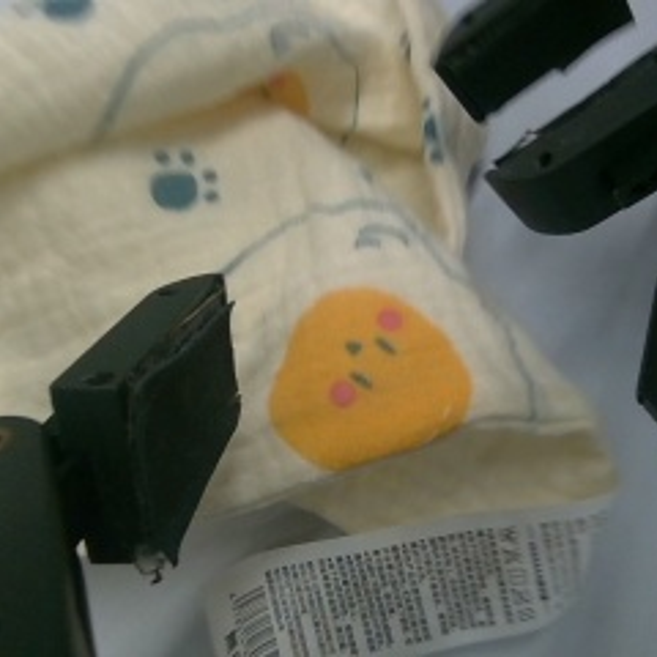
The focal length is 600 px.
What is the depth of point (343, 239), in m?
0.12
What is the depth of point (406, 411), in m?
0.10
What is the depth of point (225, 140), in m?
0.14
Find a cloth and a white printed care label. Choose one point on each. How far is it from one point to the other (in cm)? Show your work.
Cloth: pixel (127, 143), depth ≈ 13.0 cm
White printed care label: pixel (422, 589), depth ≈ 13.7 cm
Gap in the image plane ≈ 12.0 cm
Depth gap = 13.7 - 13.0 = 0.7 cm
Distance = √(gap in the image plane² + depth gap²) = √(12.0² + 0.7²) = 12.0 cm
